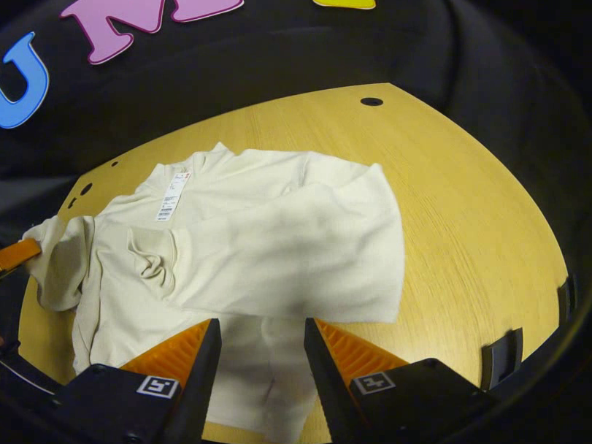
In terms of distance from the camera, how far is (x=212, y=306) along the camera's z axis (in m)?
0.23

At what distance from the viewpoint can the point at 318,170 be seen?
0.34 metres

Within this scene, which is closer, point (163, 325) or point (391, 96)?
point (163, 325)

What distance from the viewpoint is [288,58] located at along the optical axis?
0.47m

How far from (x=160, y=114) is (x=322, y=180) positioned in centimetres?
54.7

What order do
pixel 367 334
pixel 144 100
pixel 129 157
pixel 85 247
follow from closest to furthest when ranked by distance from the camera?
1. pixel 367 334
2. pixel 85 247
3. pixel 144 100
4. pixel 129 157

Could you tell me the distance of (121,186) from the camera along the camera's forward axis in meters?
0.47

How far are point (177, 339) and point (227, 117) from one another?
642 mm

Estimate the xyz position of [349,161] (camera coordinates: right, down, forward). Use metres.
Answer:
(0.086, -0.106, 0.351)

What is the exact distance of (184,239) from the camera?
30.7cm

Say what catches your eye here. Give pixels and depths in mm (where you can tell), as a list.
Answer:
- wooden table [482, 228]
- cream long-sleeved garment [256, 242]: 274 mm
- white tag [172, 196]: 381 mm

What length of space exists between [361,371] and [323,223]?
0.20 metres

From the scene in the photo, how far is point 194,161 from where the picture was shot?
1.406 ft

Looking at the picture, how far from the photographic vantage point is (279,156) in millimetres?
393

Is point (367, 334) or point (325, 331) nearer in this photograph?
point (325, 331)

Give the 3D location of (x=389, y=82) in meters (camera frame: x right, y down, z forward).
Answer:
(0.323, -0.493, 0.582)

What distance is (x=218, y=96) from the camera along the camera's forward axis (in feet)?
1.75

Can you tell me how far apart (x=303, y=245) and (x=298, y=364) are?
5.61 inches
